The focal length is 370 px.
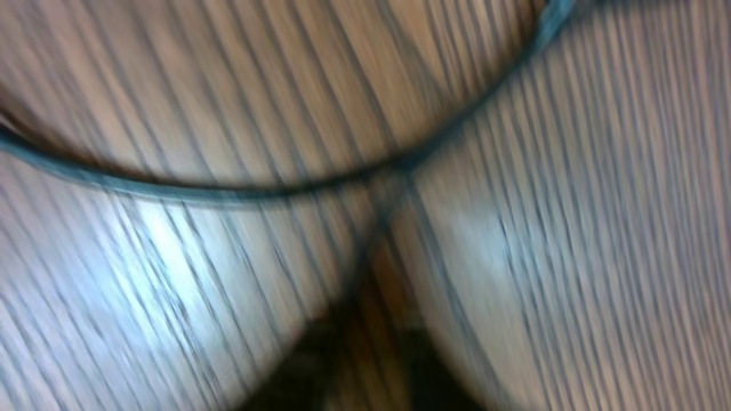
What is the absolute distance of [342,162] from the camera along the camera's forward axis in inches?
3.44

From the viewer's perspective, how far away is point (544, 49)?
0.273 ft

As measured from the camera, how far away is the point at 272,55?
0.084 metres

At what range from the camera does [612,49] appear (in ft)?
0.274

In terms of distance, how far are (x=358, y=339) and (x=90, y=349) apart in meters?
0.070

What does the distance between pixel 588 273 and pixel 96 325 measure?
0.126 m

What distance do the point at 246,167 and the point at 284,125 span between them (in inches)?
0.54

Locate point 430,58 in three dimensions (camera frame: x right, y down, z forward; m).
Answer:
(0.014, -0.033, 0.084)

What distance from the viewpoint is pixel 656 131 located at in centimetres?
8.6

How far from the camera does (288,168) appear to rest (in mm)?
88

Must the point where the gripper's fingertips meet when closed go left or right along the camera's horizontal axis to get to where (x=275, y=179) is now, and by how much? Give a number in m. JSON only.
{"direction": "left", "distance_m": 0.021}

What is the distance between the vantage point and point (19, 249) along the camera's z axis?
0.298ft

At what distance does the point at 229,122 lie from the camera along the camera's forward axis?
0.282 ft

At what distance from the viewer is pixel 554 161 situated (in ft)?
0.287

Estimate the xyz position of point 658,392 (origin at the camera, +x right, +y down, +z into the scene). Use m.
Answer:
(0.078, 0.049, 0.098)

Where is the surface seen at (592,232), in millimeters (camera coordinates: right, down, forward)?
(55, 6, 90)

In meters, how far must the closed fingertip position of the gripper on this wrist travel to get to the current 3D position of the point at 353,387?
0.014

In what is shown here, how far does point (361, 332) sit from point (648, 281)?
0.073 m

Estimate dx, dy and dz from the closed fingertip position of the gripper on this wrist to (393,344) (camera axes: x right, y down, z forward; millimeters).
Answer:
(8, 1, -1)

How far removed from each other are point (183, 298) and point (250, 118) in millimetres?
48

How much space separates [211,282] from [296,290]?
21mm
